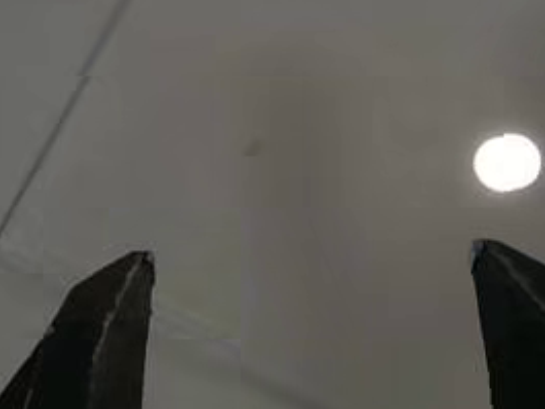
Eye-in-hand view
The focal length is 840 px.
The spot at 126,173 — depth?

Around 33.9 inches.

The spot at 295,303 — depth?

Around 32.6 inches.

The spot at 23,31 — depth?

Around 35.3 inches.

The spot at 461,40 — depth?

Around 34.1 inches.

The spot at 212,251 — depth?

Around 33.1 inches.

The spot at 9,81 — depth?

Around 34.8 inches.

